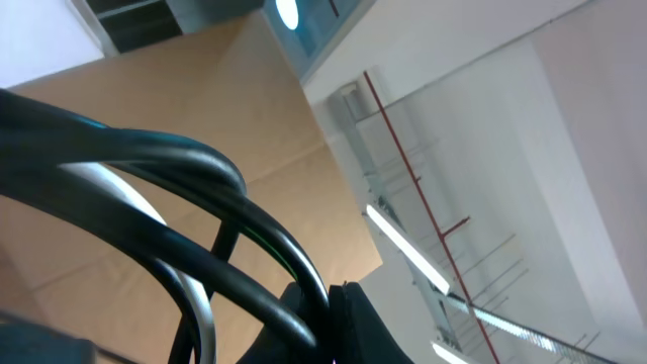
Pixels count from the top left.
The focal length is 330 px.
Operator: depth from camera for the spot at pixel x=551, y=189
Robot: 2.54 m
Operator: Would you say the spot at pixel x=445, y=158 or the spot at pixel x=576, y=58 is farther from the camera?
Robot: The spot at pixel x=445, y=158
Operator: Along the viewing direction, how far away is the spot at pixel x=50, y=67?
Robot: 0.71 m
